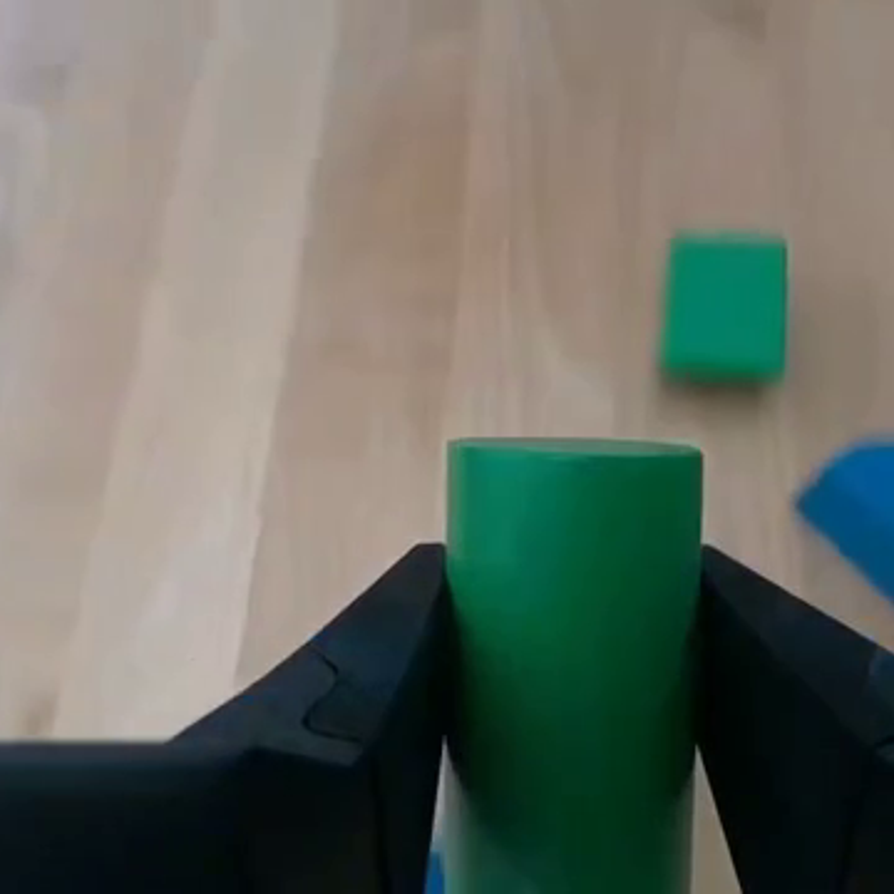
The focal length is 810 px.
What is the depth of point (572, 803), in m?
0.081
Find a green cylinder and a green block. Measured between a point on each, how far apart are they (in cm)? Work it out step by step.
Green cylinder: pixel (572, 510), depth ≈ 8.0 cm
Green block: pixel (726, 269), depth ≈ 20.4 cm
Offset in the image plane ≈ 7.4 cm
Depth offset = 20.4 - 8.0 = 12.4 cm
Total distance = √(offset in the image plane² + depth offset²) = √(7.4² + 12.4²) = 14.4 cm
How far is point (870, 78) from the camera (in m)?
0.245
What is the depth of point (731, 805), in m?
0.086
